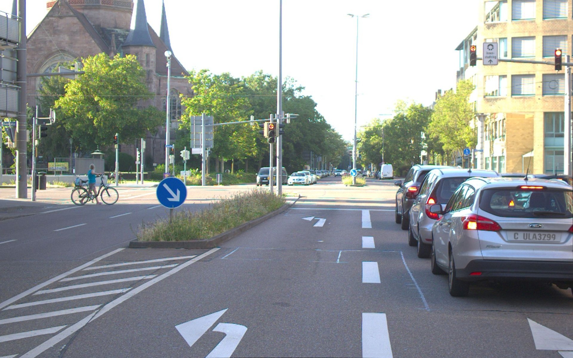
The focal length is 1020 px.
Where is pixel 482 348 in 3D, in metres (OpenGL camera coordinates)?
(1.79, -1.55, -9.24)

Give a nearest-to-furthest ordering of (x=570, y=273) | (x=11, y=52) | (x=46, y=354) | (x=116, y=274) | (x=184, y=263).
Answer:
(x=46, y=354)
(x=570, y=273)
(x=116, y=274)
(x=184, y=263)
(x=11, y=52)

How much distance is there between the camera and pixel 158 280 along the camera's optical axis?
13812 mm

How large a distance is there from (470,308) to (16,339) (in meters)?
5.30

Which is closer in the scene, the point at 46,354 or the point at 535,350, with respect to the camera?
the point at 46,354

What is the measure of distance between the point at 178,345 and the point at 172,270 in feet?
21.0

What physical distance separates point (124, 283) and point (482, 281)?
183 inches

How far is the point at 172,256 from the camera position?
17457mm

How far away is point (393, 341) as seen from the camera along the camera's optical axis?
943 cm

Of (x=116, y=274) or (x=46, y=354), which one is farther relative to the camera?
(x=116, y=274)

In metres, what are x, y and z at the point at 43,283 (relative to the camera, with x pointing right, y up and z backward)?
(-3.24, -1.44, -13.75)

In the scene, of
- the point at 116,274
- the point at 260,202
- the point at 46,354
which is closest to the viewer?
the point at 46,354

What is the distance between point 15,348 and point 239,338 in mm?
1987

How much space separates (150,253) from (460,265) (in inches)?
279

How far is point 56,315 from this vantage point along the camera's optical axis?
34.6 feet

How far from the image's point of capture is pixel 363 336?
31.8ft

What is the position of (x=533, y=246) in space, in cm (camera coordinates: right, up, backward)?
(284, -81, -1167)

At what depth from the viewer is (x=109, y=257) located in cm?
1714

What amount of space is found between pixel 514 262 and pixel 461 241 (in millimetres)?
1002

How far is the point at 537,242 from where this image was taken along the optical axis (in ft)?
37.9

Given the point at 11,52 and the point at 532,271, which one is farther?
the point at 11,52

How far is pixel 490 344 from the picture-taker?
9.45 metres

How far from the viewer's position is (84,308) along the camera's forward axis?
436 inches
